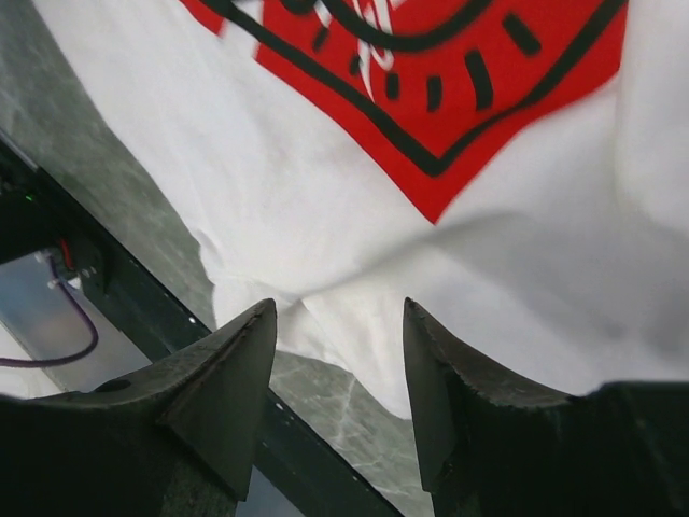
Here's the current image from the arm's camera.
### Should the hand be moved left or right to match up with the cloth near (546, 253)?
right

### Estimate how far from the lens the cloth near (546, 253) is. Report lengths in millimetres. A rough figure will do. Number only.
160

